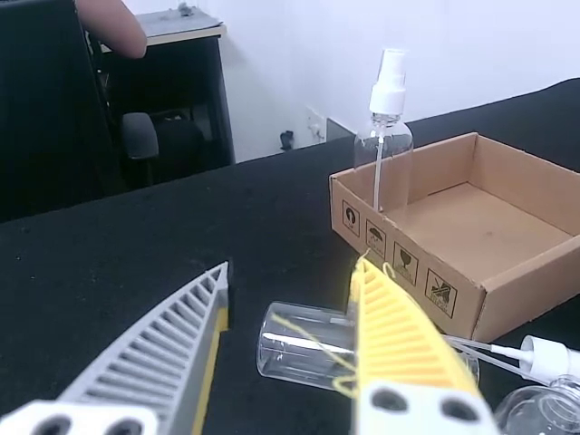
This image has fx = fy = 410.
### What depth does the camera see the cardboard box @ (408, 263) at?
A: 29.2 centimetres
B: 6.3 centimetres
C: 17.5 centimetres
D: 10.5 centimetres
A

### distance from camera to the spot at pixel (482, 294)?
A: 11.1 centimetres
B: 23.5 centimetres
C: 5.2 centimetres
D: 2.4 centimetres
B

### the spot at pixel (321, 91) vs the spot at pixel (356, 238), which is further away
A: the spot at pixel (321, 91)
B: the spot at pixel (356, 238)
A

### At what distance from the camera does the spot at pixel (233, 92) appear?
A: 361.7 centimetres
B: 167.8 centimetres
B

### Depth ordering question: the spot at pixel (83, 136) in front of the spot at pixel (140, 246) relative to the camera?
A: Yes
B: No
B

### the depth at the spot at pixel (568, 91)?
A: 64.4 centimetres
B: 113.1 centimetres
A

